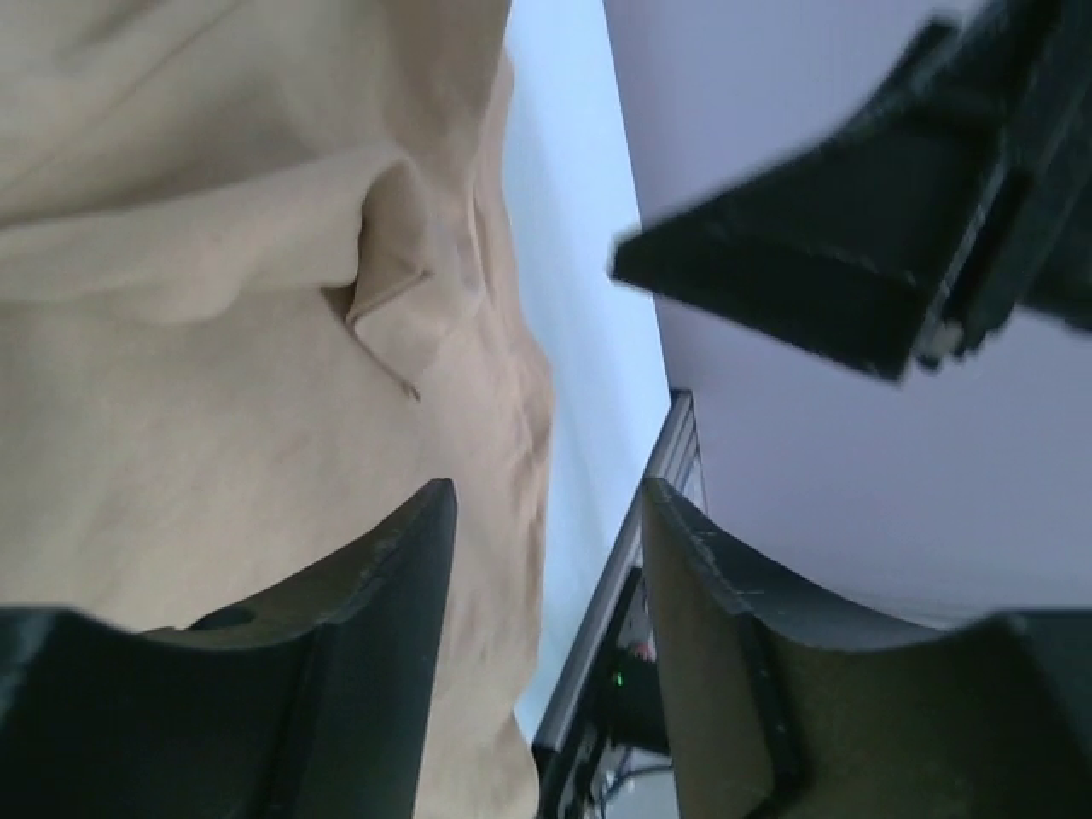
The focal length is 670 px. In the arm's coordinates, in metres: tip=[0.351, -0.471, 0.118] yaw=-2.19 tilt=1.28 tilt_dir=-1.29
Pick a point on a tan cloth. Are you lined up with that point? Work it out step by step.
Tan cloth: at (202, 430)
Spot straight below the gripper: (230, 473)
Offset right in the image ≈ -0.009 m
Offset up in the image ≈ 0.013 m
Image right, in the arm's axes = (cos(yaw), sin(yaw)) = (cos(-2.19), sin(-2.19)) = (-0.580, -0.814)
Image up, in the arm's axes = (-sin(yaw), cos(yaw)) = (0.814, -0.580)
Move = offset right × image right + offset up × image up = -0.009 × (-0.580, -0.814) + 0.013 × (0.814, -0.580) = (0.016, 0.000) m
Target = tip + move = (0.351, -0.471) + (0.016, 0.000) = (0.367, -0.471) m
Length of the move = √(0.016² + 0.000²) = 0.016 m
Lined up (within 0.02 m)? 0.016 < 0.02, so yes
